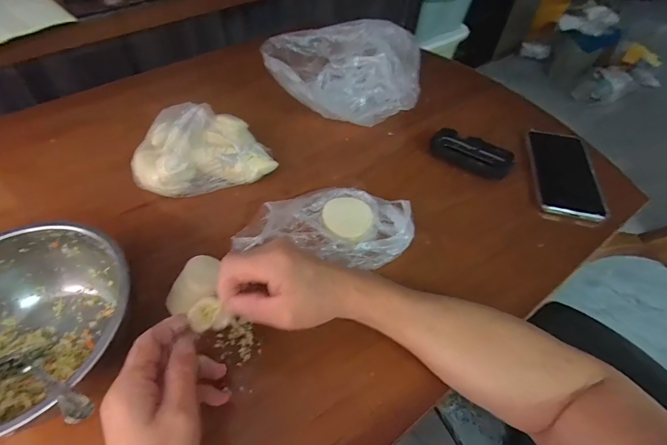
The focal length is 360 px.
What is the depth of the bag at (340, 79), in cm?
55.3
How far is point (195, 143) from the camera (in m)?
0.44
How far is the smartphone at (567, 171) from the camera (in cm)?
48.7
